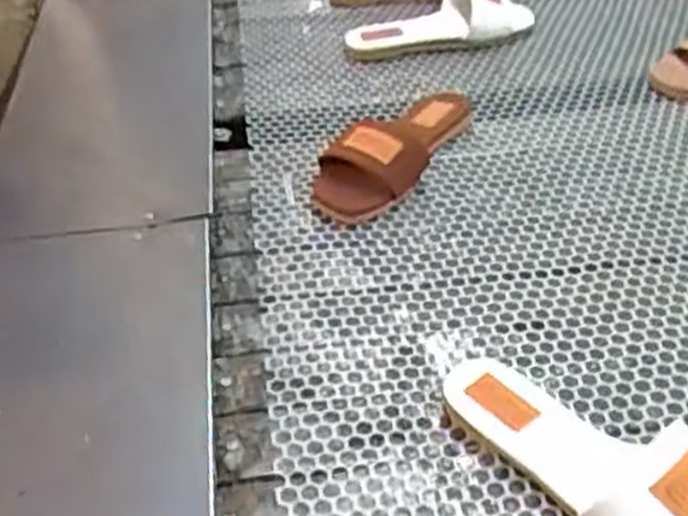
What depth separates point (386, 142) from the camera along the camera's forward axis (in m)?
0.87

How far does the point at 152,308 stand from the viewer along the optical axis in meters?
0.74

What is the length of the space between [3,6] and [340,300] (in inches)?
34.05

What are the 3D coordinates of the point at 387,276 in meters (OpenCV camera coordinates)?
(0.041, 0.017, 0.808)

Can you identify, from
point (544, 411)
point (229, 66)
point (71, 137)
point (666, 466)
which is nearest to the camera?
point (666, 466)

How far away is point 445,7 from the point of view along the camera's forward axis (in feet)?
3.84

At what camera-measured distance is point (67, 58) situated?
1218mm

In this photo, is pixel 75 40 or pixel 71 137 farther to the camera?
pixel 75 40

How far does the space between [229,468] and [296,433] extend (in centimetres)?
5.7

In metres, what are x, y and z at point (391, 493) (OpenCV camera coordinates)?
(0.034, 0.169, 0.617)

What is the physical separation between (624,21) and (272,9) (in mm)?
507

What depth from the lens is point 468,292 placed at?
2.572ft

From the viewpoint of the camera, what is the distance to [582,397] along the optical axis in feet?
2.23

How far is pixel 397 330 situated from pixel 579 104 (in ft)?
1.43

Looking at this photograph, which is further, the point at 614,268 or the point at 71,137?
the point at 71,137

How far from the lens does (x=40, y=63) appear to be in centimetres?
125.8

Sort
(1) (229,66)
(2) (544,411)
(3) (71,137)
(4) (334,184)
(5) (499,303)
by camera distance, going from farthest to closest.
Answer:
(1) (229,66) → (3) (71,137) → (4) (334,184) → (5) (499,303) → (2) (544,411)

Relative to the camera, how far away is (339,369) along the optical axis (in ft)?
2.34

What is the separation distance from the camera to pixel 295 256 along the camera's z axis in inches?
32.71

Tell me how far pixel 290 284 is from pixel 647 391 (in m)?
0.32

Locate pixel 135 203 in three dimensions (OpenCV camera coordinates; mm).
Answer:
(-206, -53, 862)

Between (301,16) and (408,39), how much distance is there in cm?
20.8

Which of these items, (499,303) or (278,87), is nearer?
(499,303)
